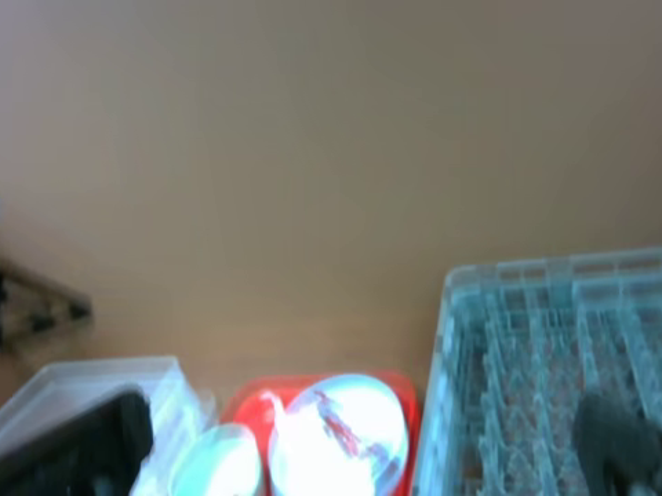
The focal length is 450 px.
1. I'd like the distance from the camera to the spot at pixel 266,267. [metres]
I'd say 0.778 metres.
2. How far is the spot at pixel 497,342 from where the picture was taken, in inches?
23.4 inches or so.
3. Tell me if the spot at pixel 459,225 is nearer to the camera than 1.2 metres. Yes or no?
Yes
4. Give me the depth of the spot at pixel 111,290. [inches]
Roughly 36.4 inches from the viewpoint.
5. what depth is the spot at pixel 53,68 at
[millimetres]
Close to 664 millimetres.
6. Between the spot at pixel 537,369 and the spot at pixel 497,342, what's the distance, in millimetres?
My estimate is 68 millimetres.
